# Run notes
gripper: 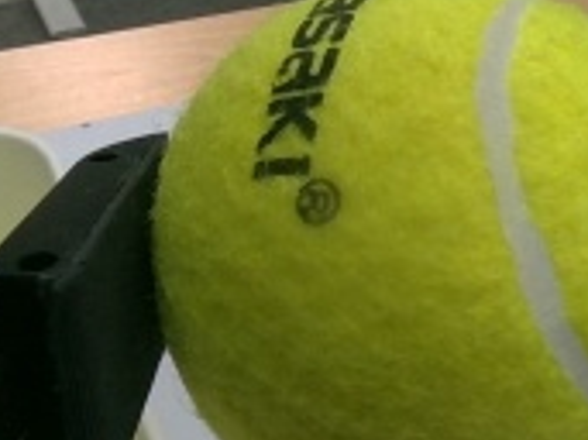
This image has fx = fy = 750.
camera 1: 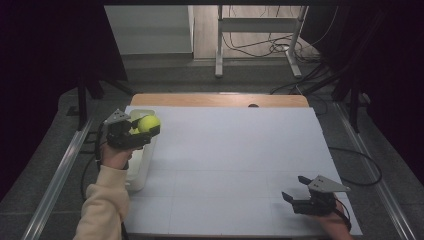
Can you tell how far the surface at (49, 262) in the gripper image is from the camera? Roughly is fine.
8 cm.
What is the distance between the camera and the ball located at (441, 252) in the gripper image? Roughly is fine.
7 cm.
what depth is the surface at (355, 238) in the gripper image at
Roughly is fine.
7 cm.
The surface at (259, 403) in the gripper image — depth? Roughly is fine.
8 cm.
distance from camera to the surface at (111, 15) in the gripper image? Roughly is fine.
165 cm.
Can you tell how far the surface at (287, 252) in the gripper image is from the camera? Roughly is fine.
7 cm.
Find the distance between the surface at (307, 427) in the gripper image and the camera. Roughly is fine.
8 cm.
